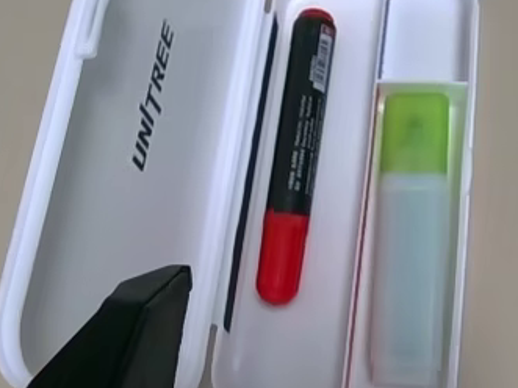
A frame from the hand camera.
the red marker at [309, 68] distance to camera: 25 centimeters.
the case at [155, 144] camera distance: 21 centimeters.
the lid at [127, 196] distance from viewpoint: 20 centimeters.
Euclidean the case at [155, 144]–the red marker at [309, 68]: 8 centimeters.
